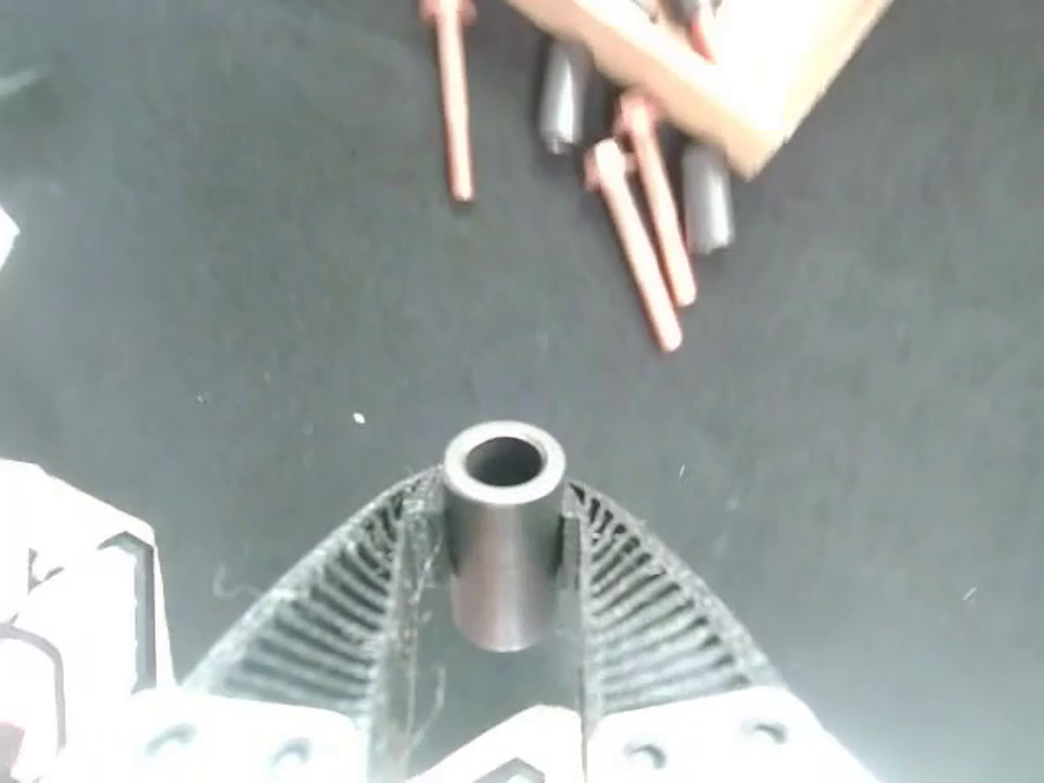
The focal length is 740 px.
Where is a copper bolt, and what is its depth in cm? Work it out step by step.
Location: (607, 163)
Edges: (598, 144), (664, 350)
Size in the image = sqrt((664 - 598)^2 + (350 - 144)^2) = 216 px
Real size ≈ 7.9 cm
Depth = focal length * real size / size in the image = 740 * 7.9 / 216 = 27.1 cm
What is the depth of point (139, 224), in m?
0.291
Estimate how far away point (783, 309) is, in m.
0.277
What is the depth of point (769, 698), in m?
0.080
